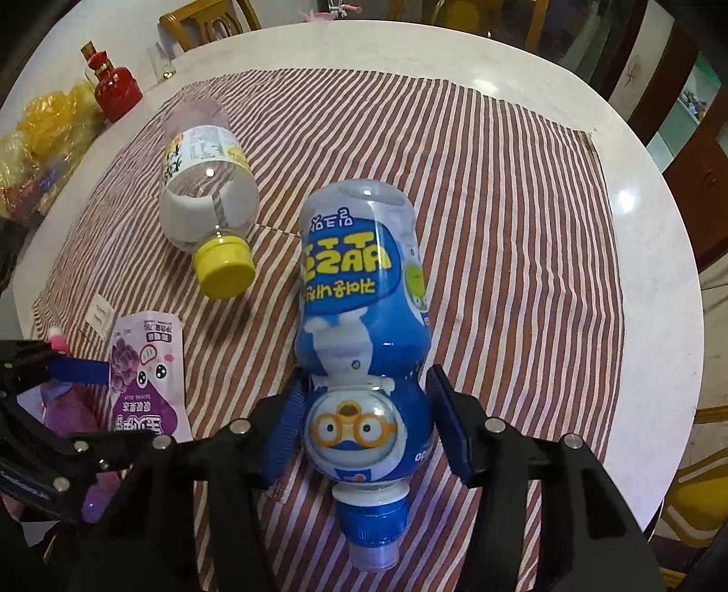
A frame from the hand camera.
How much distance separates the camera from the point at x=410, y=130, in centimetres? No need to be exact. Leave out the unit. 20
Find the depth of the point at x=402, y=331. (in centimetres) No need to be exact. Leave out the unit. 9
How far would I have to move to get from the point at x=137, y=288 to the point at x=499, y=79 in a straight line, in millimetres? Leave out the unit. 451
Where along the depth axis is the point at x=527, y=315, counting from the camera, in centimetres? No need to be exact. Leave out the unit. 14
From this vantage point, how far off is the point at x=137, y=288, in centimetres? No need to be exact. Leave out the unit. 16
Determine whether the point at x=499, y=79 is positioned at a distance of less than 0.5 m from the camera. yes
